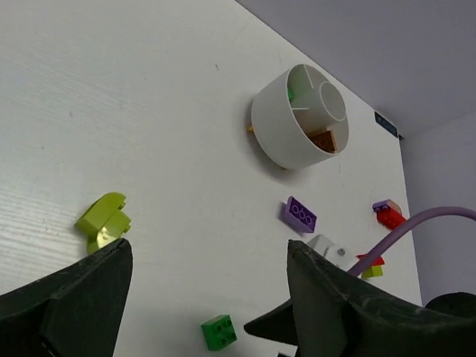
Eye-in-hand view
check: width of the green lego at column 219, row 330 < 21 millimeters?
1. Yes 2. No

2.

is the purple brick at column 296, row 215 over 18 millimeters wide
1. No 2. Yes

2.

what's the real distance the red lego at column 387, row 217 to the purple brick at column 296, row 215
1. 141 millimeters 2. 290 millimeters

2.

